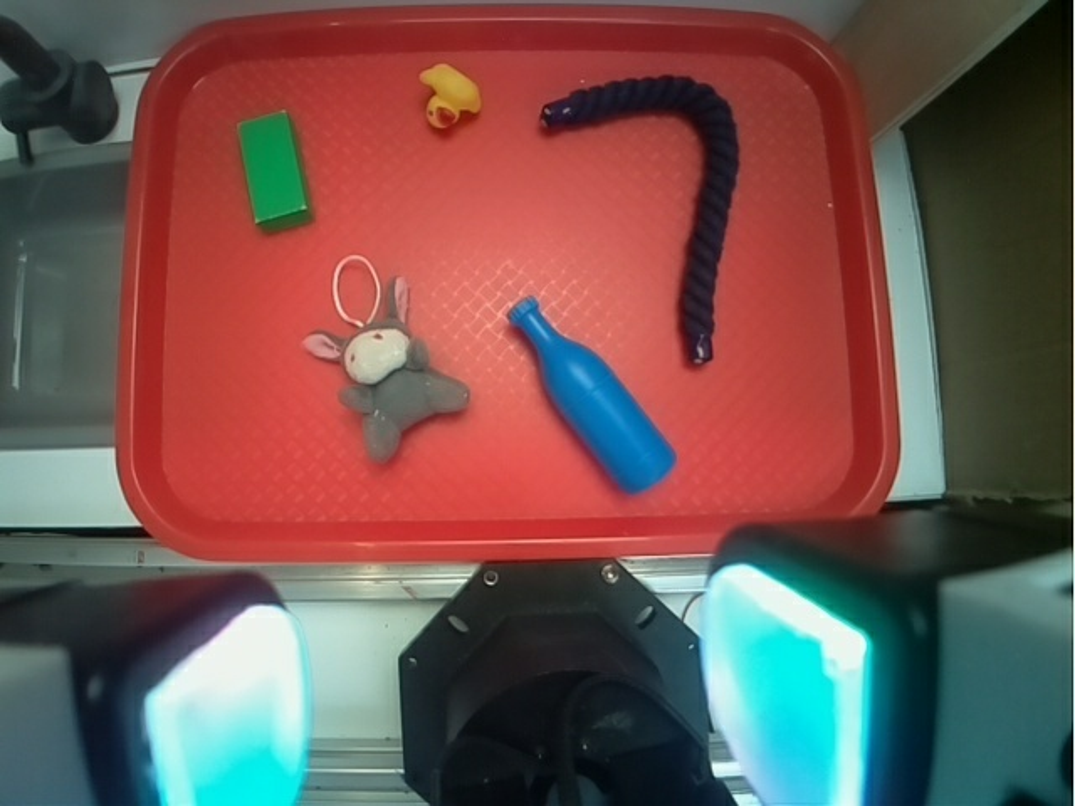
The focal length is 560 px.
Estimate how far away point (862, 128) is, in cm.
29.7
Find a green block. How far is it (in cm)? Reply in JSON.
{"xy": [271, 170], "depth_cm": 29.7}
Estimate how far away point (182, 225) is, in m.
0.301
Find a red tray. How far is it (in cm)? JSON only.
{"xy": [187, 454], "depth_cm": 29.2}
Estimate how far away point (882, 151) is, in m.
0.312
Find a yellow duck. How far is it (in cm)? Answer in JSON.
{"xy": [449, 96], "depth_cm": 29.8}
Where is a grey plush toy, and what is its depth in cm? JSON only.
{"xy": [390, 380], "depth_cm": 28.5}
